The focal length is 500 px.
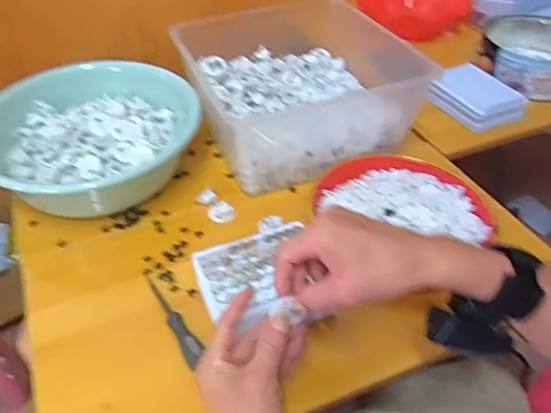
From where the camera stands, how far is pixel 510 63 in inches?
34.23

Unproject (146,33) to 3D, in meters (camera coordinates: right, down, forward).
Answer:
(-0.281, -0.377, 1.056)

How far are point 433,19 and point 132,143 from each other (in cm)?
75.3

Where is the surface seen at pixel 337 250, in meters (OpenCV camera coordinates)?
(0.048, 0.035, 0.396)

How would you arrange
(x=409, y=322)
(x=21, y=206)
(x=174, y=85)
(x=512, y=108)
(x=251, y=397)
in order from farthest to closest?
(x=512, y=108)
(x=174, y=85)
(x=21, y=206)
(x=409, y=322)
(x=251, y=397)

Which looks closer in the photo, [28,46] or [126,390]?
[126,390]

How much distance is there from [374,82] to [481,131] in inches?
9.76

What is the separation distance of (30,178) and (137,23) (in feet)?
1.78

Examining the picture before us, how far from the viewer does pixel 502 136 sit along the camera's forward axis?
32.22 inches

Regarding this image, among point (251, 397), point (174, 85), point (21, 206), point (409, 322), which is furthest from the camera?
point (174, 85)

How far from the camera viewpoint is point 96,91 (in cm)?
73.8

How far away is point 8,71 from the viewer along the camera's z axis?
3.287 feet

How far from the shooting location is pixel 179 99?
2.370 feet

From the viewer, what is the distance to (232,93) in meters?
0.75

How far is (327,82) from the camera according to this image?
0.81 meters

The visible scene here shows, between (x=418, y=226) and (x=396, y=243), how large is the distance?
25.5 centimetres

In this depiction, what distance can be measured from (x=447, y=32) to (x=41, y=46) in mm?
867

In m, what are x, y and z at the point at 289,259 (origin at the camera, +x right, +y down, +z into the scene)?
(0.011, 0.044, 0.417)

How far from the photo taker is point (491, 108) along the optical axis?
0.80 m

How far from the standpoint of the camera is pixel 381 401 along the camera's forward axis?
1.875 feet

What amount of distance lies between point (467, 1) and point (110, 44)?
75.5 centimetres

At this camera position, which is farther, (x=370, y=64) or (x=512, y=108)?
(x=370, y=64)

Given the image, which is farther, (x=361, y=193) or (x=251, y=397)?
(x=361, y=193)
